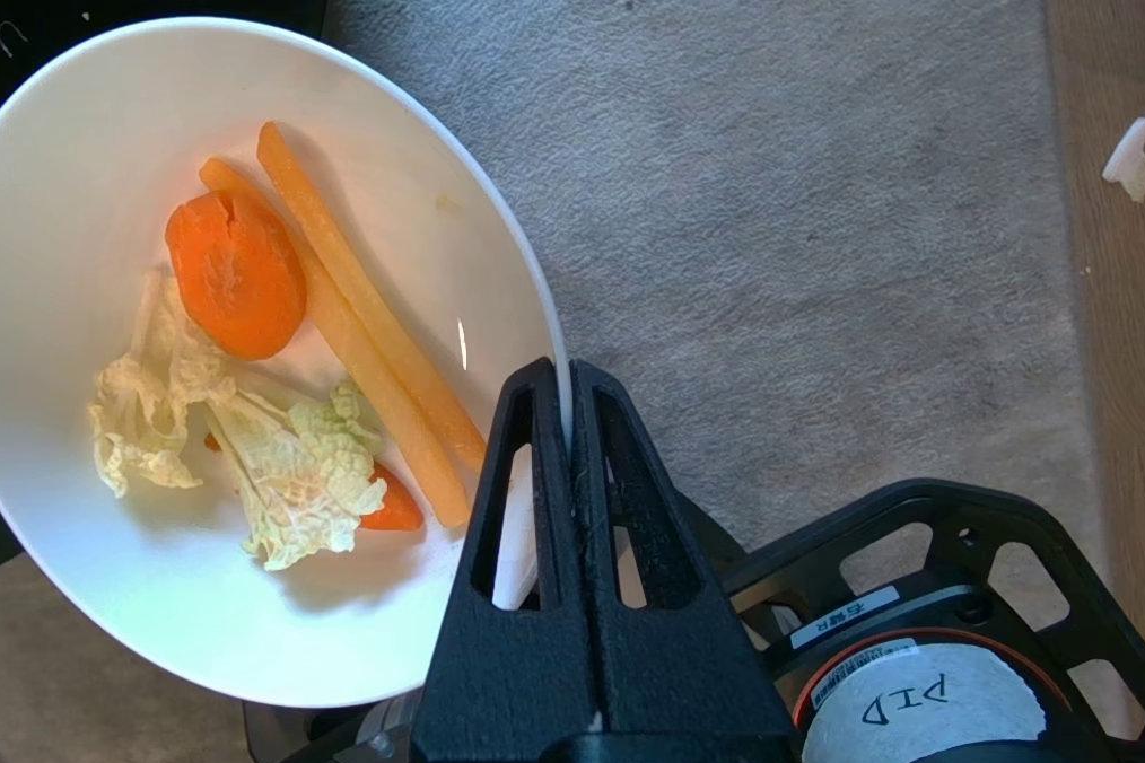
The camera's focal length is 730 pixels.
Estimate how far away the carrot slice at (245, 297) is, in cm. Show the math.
Real size ≈ 3.5 cm
Edges: (209, 194), (267, 357)
Apparent size = √((267 - 209)² + (357 - 194)²) = 173 px
Distance = focal length × real size / apparent size = 730 × 3.5 / 173 = 14.8 cm
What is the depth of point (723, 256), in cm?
72.0
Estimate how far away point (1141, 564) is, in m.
0.750
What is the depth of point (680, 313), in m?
0.748
